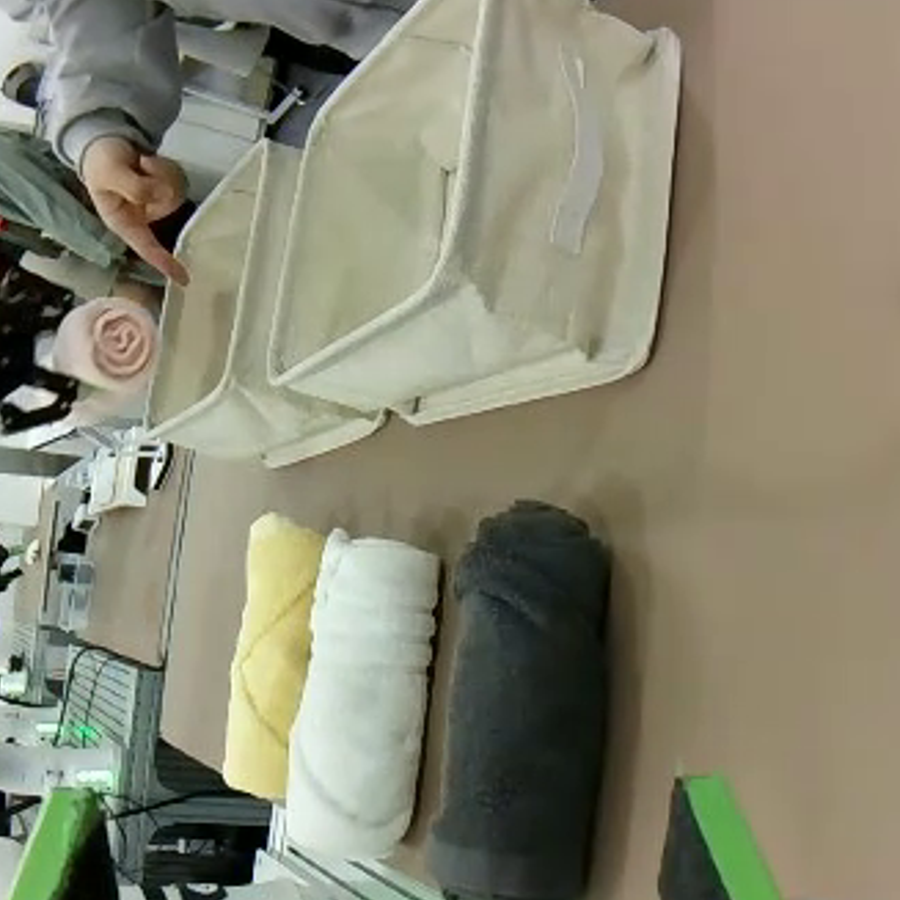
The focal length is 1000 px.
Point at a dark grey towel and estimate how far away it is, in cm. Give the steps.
Position in the image: (510, 832)
Endpoints: (451, 709), (604, 723)
Size in the image = √((604 - 451)² + (723 - 709)²) = 154 px
Real size ≈ 7.7 cm
Depth = focal length × real size / size in the image = 1000 × 7.7 / 154 = 50.0 cm
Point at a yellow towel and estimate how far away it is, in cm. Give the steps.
Position in the image: (284, 554)
Endpoints: (252, 793), (289, 521)
Size in the image = √((289 - 252)² + (793 - 521)²) = 275 px
Real size ≈ 22.0 cm
Depth = focal length × real size / size in the image = 1000 × 22.0 / 275 = 80.0 cm
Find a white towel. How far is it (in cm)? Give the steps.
Position in the image: (364, 700)
Endpoints: (342, 858), (381, 541)
Size in the image = √((381 - 342)² + (858 - 541)²) = 319 px
Real size ≈ 20.7 cm
Depth = focal length × real size / size in the image = 1000 × 20.7 / 319 = 64.9 cm
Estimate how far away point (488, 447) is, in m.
0.647
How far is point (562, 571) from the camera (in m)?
0.485
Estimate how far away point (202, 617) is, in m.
1.152
